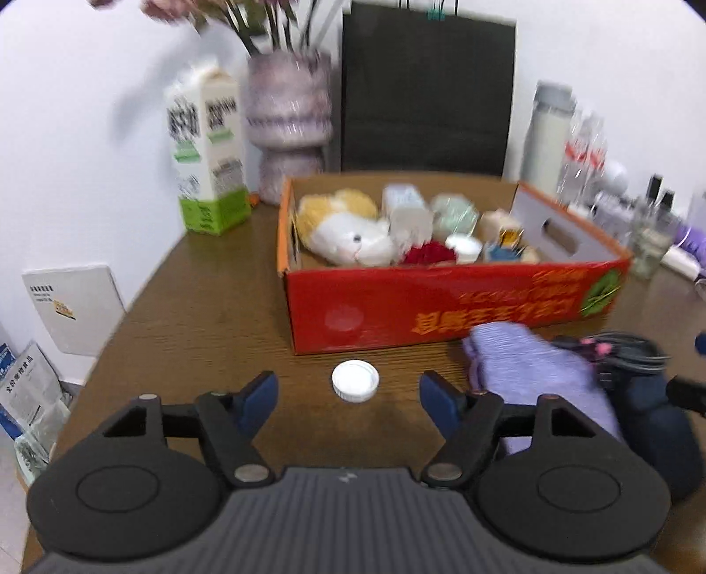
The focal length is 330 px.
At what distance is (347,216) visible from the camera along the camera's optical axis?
31.3cm

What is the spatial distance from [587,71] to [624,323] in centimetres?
54.5

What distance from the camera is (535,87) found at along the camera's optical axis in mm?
455

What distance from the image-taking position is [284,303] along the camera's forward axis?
11.07 inches

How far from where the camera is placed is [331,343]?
225 mm

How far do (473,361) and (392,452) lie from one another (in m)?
0.08

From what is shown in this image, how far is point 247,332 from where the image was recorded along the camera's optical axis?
0.25 metres

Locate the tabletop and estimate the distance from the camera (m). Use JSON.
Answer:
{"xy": [212, 309], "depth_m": 0.273}

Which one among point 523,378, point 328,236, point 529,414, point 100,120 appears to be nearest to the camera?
point 529,414

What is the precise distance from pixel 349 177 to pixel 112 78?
53.2 cm

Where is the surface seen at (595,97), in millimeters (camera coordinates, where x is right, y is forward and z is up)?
(513, 449, 414)

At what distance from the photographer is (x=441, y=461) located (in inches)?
2.52

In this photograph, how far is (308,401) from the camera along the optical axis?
20.0cm

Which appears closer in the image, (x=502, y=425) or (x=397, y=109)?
(x=502, y=425)

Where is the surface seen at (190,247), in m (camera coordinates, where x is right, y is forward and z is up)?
(-0.197, 0.372, 0.060)

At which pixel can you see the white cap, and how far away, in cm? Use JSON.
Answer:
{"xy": [355, 381], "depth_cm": 20.3}

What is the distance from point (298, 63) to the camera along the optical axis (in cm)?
35.0

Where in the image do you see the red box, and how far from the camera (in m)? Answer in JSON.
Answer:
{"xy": [441, 305], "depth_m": 0.217}

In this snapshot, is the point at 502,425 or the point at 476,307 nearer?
the point at 502,425

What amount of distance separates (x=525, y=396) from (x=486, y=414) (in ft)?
0.39
